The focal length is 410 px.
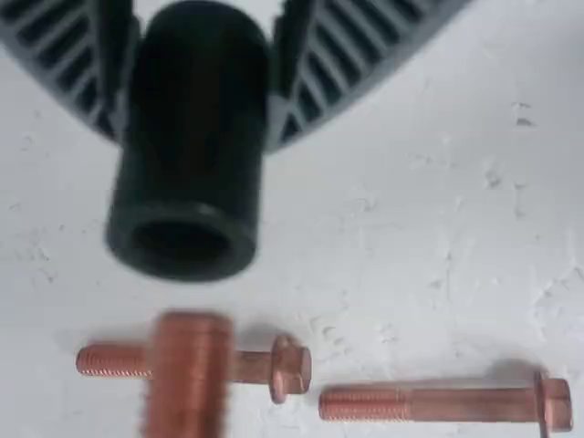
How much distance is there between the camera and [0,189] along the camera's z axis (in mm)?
250
